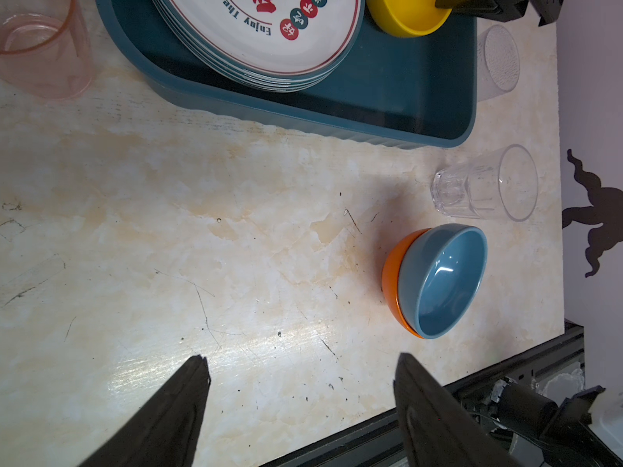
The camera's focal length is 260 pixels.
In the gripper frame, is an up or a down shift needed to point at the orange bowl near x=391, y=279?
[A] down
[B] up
[A]
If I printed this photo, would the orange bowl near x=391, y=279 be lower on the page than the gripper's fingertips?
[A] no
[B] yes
[A]
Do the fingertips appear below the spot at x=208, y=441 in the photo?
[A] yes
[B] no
[B]
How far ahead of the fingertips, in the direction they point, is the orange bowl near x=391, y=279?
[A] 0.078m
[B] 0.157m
[B]
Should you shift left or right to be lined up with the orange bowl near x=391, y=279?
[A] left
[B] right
[B]
